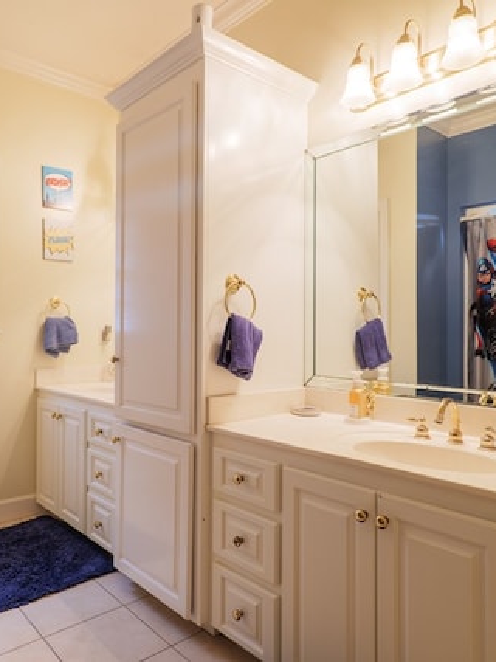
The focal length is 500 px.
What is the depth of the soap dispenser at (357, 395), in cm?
195.6
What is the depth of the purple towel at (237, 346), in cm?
184.2
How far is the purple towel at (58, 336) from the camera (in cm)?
310.7
